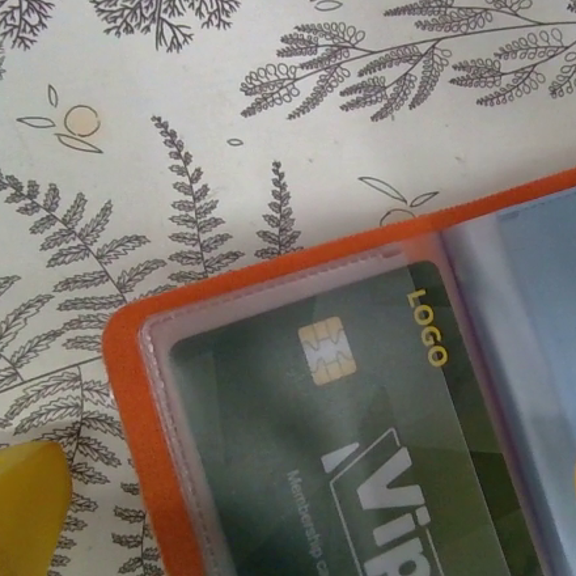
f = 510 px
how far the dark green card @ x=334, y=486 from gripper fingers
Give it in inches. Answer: 0.2 in
